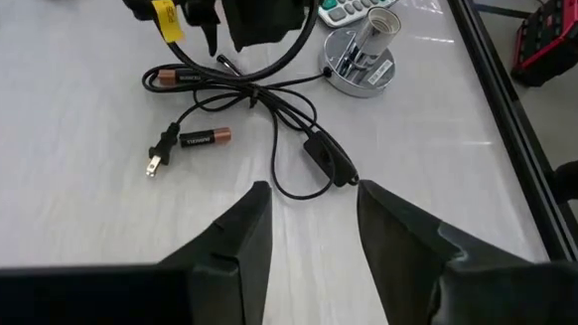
The fingertips would draw level with the Duracell battery at (212, 136) after a forward move of 21.1 cm.
With respect to the fingers, the Duracell battery at (212, 136) is located on the left.
